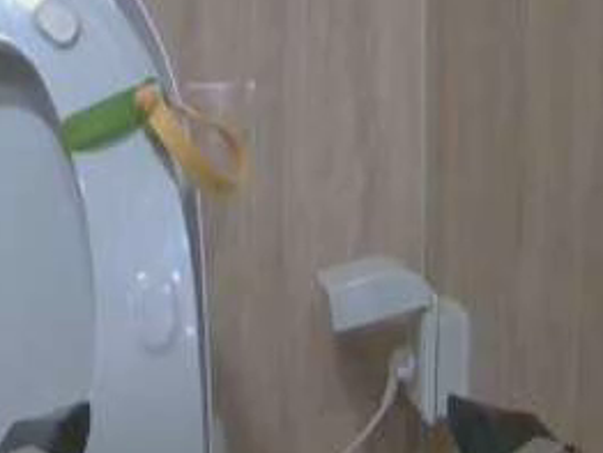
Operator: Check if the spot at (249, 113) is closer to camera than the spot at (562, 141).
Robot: no
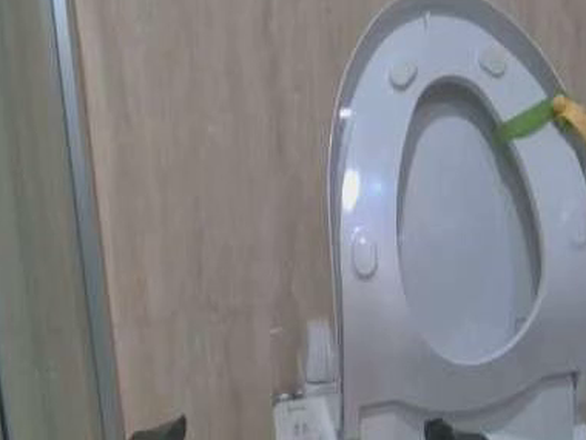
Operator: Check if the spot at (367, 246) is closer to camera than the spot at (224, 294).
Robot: yes
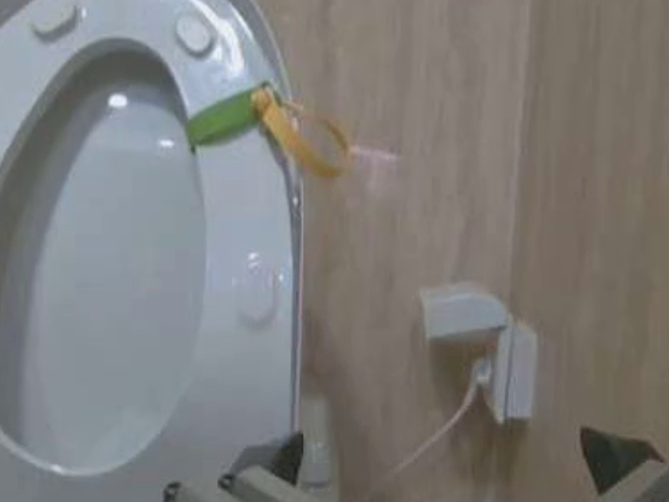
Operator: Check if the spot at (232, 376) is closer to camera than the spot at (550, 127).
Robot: yes
